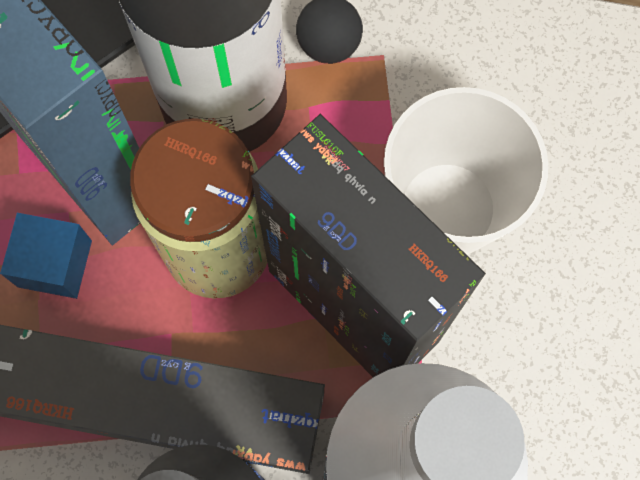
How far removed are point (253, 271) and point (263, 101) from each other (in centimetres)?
9.2

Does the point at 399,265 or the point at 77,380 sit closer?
the point at 399,265

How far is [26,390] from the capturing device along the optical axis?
1.817 feet

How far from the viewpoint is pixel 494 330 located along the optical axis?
23.81 inches

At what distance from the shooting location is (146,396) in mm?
553

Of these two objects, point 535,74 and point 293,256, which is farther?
point 535,74

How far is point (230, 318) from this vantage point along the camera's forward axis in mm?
604

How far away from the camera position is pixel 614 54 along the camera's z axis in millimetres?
649

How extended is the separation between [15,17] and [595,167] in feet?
1.145

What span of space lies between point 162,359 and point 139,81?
180 millimetres

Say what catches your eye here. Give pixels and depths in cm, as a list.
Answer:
- box (359, 250): 43.2 cm
- cup (468, 163): 61.6 cm

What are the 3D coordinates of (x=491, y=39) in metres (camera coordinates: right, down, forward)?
(0.105, -0.123, 0.651)

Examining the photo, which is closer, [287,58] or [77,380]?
[77,380]

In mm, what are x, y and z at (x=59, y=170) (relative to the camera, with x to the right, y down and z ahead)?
(-119, -32, 484)

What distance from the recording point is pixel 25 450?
1.925 feet

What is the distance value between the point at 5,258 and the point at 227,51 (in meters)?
0.181

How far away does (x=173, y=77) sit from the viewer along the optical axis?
522 mm

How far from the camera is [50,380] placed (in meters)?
0.555
